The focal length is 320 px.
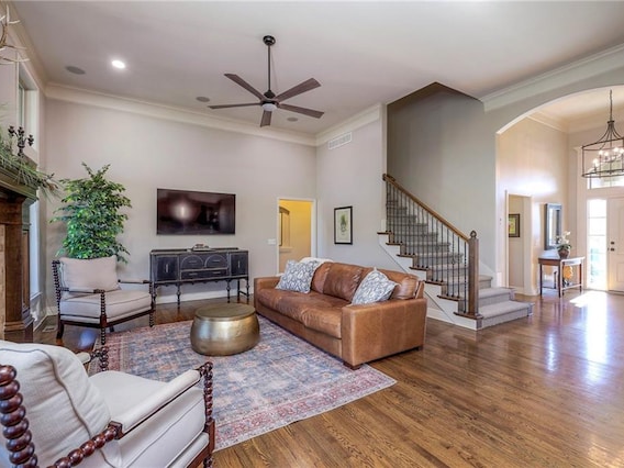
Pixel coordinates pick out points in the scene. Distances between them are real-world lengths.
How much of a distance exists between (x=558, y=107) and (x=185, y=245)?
26.3 ft

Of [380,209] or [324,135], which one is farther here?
[324,135]

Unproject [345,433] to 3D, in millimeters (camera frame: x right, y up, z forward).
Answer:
(221, -1321, 2135)

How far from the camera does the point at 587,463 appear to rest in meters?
1.88

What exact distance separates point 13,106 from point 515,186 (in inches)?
312

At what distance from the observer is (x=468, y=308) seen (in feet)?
14.8

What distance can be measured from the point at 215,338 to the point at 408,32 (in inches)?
156

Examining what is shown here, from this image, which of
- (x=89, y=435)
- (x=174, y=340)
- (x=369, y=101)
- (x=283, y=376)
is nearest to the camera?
(x=89, y=435)

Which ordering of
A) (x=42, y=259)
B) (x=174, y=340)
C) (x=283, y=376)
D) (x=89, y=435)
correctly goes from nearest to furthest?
(x=89, y=435)
(x=283, y=376)
(x=174, y=340)
(x=42, y=259)

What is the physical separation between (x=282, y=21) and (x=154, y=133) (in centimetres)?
340

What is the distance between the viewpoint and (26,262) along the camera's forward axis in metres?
4.03

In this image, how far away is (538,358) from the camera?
11.1ft

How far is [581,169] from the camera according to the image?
758cm

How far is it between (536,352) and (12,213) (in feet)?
18.0

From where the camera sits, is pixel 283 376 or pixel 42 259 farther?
pixel 42 259

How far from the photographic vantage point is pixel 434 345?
12.4ft

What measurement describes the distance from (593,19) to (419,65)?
181 centimetres

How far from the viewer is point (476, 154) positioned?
5.82 metres

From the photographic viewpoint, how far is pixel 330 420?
2.28 meters

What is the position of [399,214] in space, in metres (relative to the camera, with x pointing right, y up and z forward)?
(1.74, 0.38, 6.45)

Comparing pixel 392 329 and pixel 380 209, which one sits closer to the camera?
pixel 392 329

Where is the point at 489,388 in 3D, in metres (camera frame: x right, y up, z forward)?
(1.50, -1.31, 2.75)

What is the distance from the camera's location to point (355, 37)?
3.79 m
